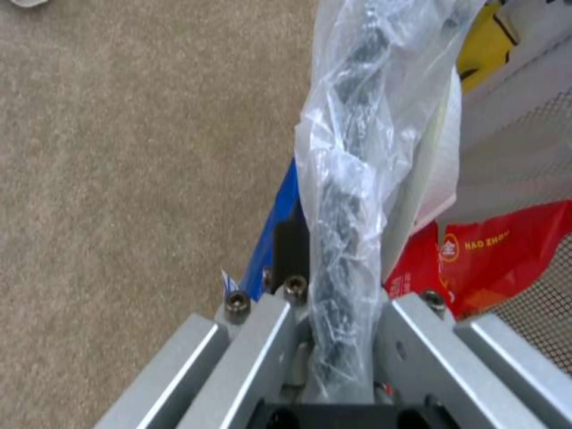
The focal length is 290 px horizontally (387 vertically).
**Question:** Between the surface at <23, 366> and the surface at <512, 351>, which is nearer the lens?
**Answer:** surface at <512, 351>

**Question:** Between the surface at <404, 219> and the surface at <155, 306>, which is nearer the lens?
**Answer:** surface at <404, 219>

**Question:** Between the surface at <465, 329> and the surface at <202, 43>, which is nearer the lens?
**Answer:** surface at <465, 329>

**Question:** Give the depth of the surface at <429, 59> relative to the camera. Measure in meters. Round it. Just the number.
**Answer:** 0.10

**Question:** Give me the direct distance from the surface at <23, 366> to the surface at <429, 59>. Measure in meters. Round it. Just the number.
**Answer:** 0.42

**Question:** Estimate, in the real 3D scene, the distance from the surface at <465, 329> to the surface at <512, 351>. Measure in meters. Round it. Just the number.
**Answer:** 0.01

